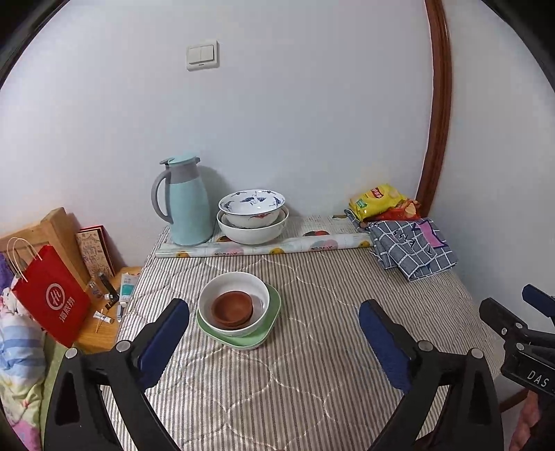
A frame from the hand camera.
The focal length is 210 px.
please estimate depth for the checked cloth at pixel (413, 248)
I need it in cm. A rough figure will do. 51 centimetres.
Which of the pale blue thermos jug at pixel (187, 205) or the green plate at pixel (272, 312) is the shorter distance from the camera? The green plate.
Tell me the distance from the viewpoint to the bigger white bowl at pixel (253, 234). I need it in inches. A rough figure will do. 20 inches.
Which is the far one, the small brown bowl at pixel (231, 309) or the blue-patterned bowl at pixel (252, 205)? The blue-patterned bowl.
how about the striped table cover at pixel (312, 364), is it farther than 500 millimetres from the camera No.
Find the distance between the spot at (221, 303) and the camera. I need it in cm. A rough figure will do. 35 centimetres.
